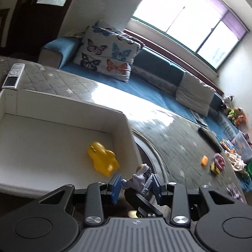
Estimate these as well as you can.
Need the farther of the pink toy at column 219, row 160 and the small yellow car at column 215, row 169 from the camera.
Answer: Farther: the pink toy
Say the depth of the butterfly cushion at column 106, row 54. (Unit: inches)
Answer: I'd estimate 50.8 in.
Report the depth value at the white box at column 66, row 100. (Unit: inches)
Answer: Roughly 10.3 in from the viewpoint.
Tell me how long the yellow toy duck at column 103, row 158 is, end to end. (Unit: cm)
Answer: I'd say 6.7 cm.
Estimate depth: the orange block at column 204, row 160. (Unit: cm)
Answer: The depth is 50.2 cm.
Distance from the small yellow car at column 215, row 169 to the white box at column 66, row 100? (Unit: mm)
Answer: Around 517 mm, point to point.
